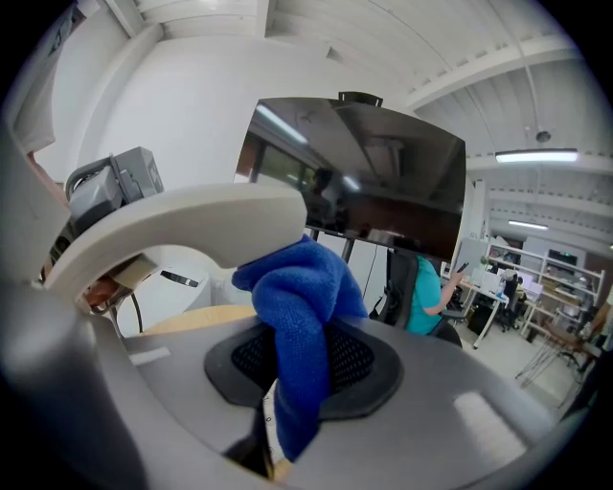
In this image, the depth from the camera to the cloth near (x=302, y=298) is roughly 7 cm.
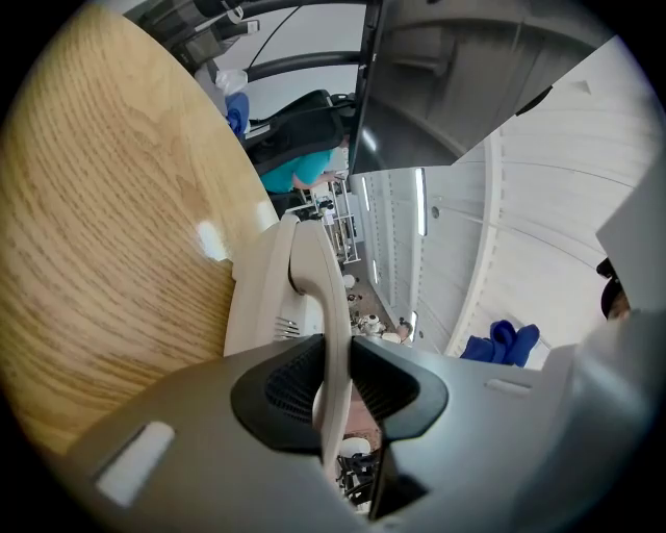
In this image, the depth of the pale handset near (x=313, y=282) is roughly 11 cm.
